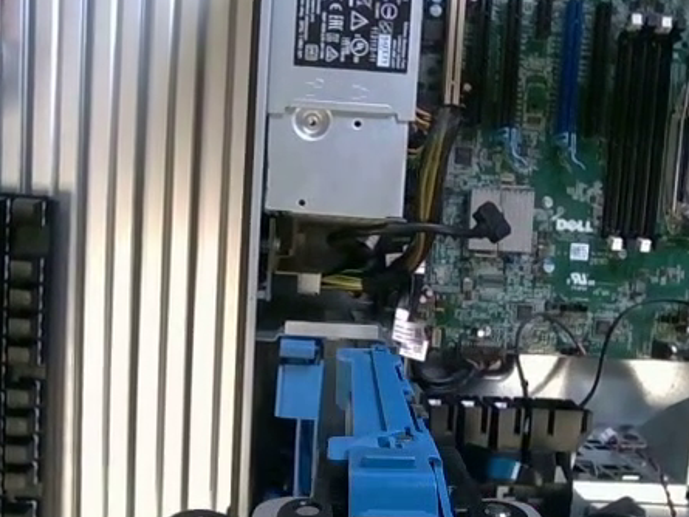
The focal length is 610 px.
- the depth at the spot at pixel (95, 311) (cm)? Return JSON.
- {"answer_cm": 44.3}
- I'd like the distance from the camera to the spot at pixel (236, 11). (in cm) Return JSON.
- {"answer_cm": 44.5}
- Can you tell how far the spot at pixel (318, 65) is from the camera (cm)? Return JSON.
- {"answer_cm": 27.5}
- Estimate the distance from the camera to the spot at pixel (641, 202). (in cm) Return JSON.
- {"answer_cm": 43.4}
- Work out how far the spot at pixel (208, 113) is from the spot at pixel (236, 11). (in cm) Return JSON.
- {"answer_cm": 7.5}
- Who is nearer to the camera, the spot at pixel (208, 113) or the spot at pixel (243, 390)? Return JSON.
- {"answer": "spot at pixel (243, 390)"}
- What's the distance to the spot at pixel (652, 282) from the camera position (cm)? Return JSON.
- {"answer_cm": 44.0}
